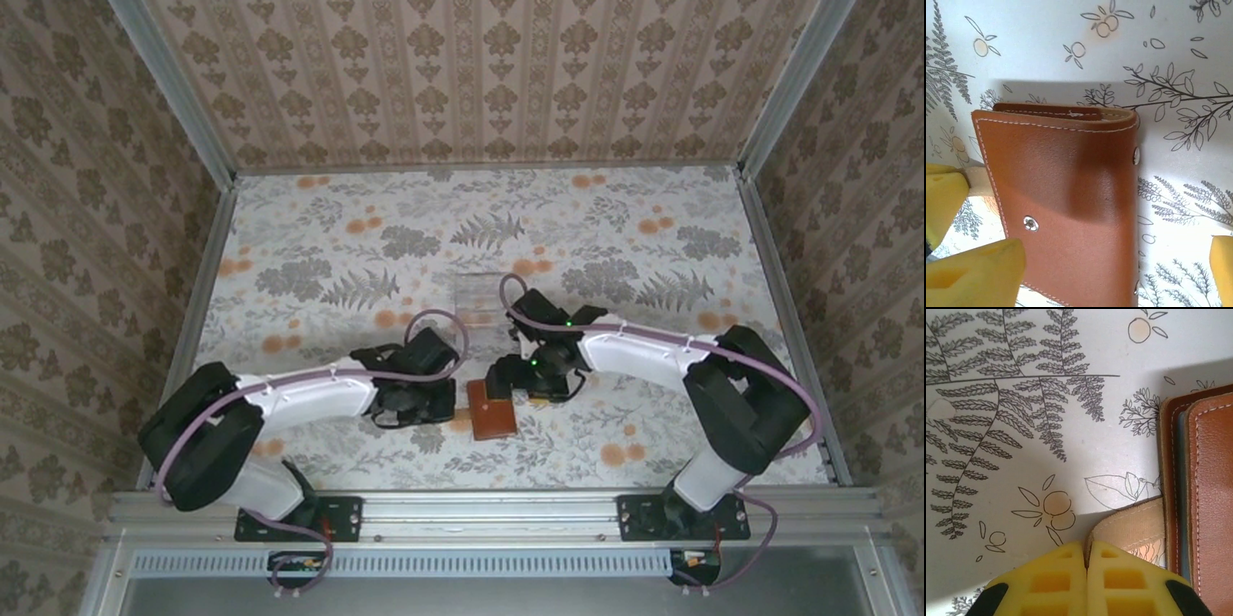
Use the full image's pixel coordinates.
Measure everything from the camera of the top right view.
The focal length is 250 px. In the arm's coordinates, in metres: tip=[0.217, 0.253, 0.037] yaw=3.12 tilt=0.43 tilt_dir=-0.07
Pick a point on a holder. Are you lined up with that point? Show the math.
Holder: pixel (1065, 204)
Going straight down, the gripper lands at: (1128, 229)
Offset right in the image ≈ -0.026 m
Offset up in the image ≈ 0.009 m
Image right, in the arm's axes = (cos(yaw), sin(yaw)) = (cos(3.12), sin(3.12)) = (-1.000, 0.022)
Image up, in the arm's axes = (-sin(yaw), cos(yaw)) = (-0.022, -1.000)
Move = offset right × image right + offset up × image up = -0.026 × (-1.000, 0.022) + 0.009 × (-0.022, -1.000) = (0.026, -0.010) m
Target = tip + move = (0.217, 0.253) + (0.026, -0.010) = (0.243, 0.243) m
Distance to move = √(0.026² + (-0.010)²) = 0.028 m
Lined up (within 0.02 m)? 0.028 ≥ 0.02, so no
